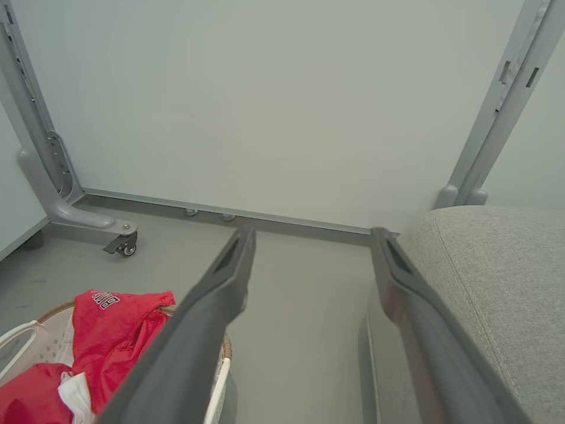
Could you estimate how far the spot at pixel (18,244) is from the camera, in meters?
roughly 0.656 meters
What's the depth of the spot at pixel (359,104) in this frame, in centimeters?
roughly 58.5 centimeters
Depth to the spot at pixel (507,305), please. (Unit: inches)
roughly 9.9 inches
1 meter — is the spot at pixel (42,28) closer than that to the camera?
yes
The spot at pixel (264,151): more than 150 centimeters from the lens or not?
no
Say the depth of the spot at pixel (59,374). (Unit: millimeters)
roughly 404 millimeters
